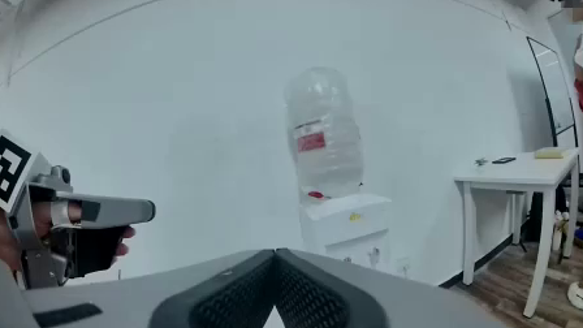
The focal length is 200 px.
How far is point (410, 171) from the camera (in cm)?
95.6
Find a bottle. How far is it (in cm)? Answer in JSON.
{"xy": [324, 139], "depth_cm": 66.7}
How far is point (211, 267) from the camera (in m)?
0.079
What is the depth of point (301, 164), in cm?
74.5
